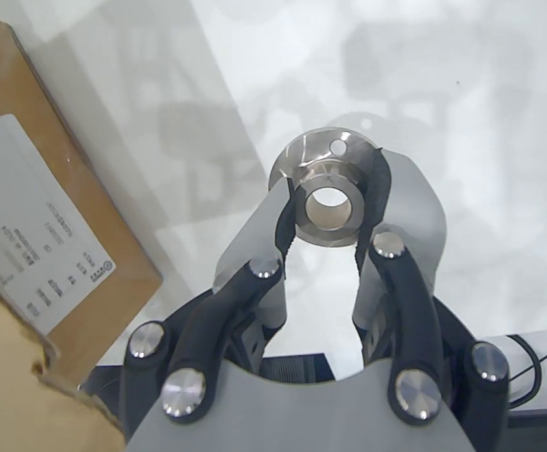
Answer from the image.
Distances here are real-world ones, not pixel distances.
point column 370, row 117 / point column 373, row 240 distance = 110 mm
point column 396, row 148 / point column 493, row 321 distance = 158 mm
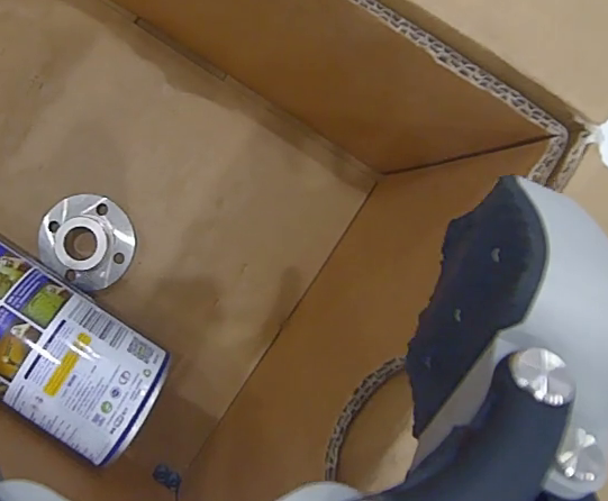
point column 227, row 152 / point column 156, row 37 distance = 82 mm
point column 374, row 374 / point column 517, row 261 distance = 116 mm
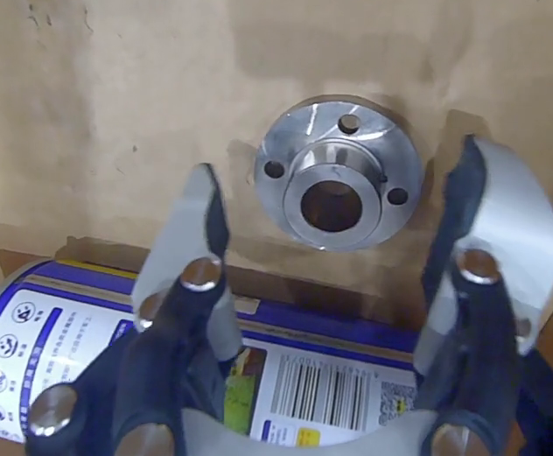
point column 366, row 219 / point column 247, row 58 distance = 63 mm
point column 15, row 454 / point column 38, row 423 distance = 128 mm
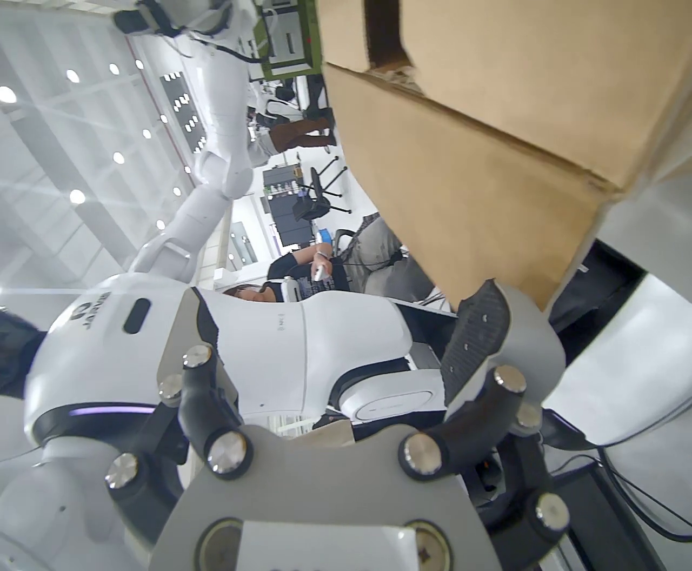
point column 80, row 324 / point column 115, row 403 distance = 124 mm
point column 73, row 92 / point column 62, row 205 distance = 1993 mm
